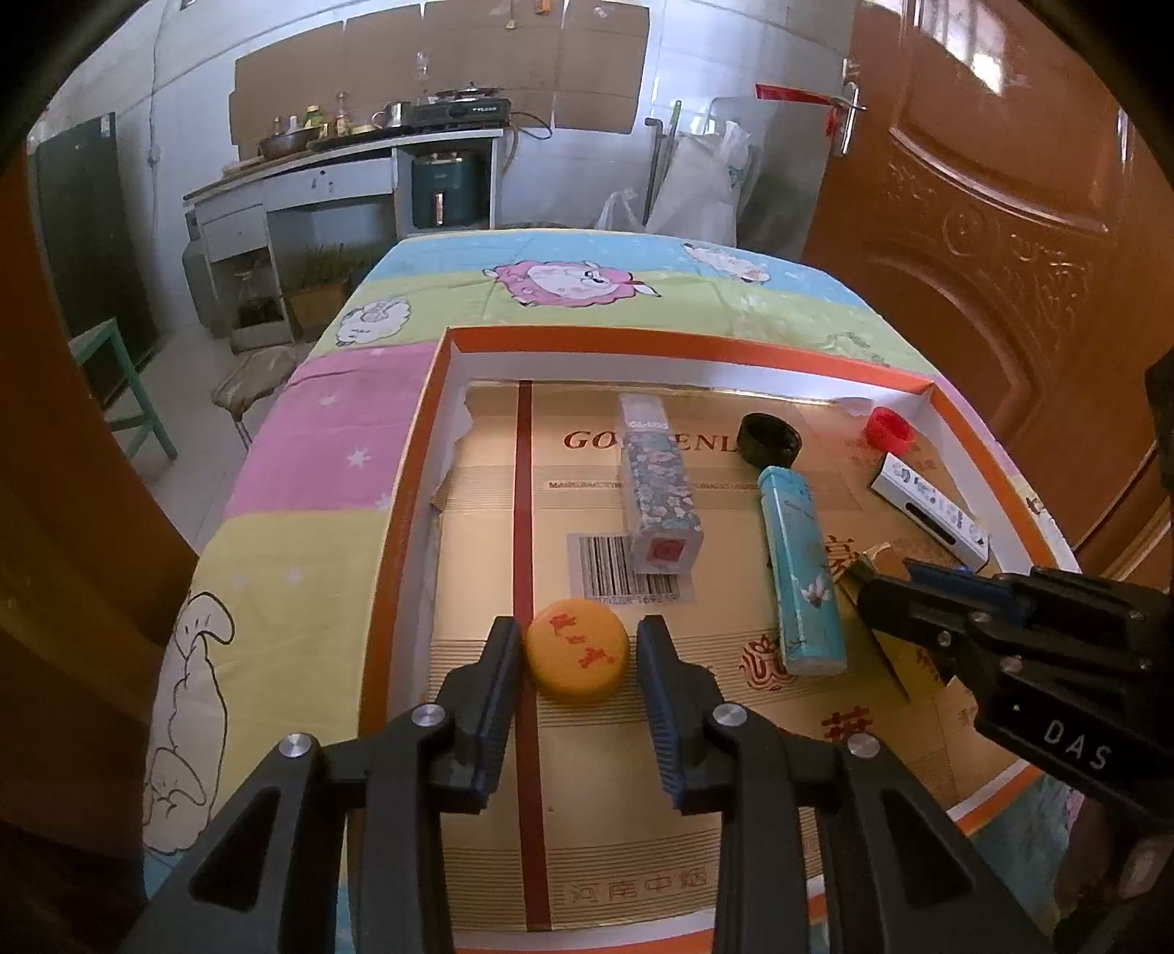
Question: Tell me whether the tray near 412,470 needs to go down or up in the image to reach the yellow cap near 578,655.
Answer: Down.

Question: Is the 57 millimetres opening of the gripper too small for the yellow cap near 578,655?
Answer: Nope.

